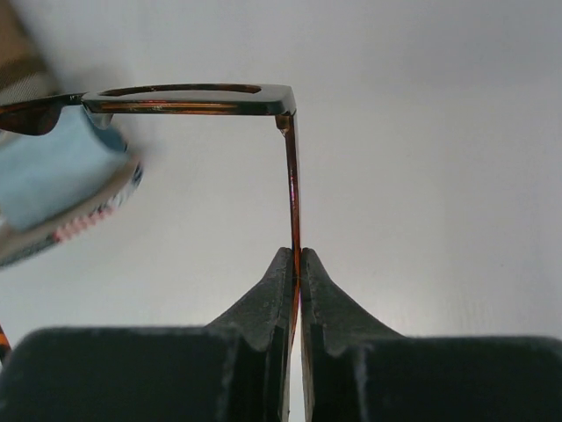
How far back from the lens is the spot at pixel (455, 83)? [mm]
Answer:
Close to 264 mm.
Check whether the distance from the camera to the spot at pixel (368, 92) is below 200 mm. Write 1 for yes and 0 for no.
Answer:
0
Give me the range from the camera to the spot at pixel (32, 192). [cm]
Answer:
About 32.4 cm from the camera.
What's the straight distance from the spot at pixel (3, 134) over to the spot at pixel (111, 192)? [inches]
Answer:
3.5 in
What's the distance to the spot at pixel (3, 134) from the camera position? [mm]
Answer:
292 mm from the camera.
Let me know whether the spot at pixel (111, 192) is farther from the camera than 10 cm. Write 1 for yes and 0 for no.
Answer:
1
